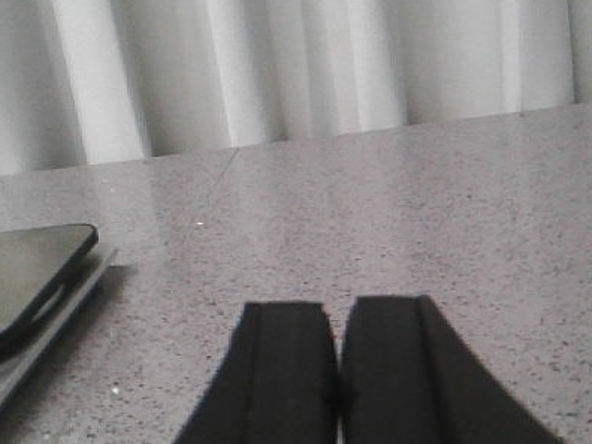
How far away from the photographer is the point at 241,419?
8.3 cm

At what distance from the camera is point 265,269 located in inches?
17.66

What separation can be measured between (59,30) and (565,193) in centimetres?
50.3

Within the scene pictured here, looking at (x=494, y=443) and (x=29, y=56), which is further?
(x=29, y=56)

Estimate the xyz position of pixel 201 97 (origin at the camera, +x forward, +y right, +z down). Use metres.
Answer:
(0.737, -0.096, -0.125)

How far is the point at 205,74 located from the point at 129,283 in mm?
324

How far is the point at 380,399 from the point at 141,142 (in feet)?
2.228

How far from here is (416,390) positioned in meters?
0.090

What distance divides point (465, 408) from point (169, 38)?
2.243 feet

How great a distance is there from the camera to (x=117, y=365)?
14.58 inches

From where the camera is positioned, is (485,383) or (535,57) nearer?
(485,383)

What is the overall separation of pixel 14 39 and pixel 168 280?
40.5cm

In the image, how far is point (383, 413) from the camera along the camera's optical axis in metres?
0.087

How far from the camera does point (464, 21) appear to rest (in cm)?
68.2

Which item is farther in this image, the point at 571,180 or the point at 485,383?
the point at 571,180

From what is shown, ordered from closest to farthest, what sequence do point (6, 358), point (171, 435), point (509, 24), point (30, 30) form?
point (171, 435) → point (6, 358) → point (509, 24) → point (30, 30)

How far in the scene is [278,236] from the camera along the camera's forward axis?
19.42 inches

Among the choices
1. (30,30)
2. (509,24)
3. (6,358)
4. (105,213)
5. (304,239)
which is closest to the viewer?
(6,358)

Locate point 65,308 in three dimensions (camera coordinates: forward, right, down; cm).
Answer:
(38.8, -11.8, 4.4)

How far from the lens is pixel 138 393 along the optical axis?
1.128 feet

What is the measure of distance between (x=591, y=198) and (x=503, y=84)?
9.93 inches

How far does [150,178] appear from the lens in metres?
0.671

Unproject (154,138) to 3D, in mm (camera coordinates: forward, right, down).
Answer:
(749, -144, -85)
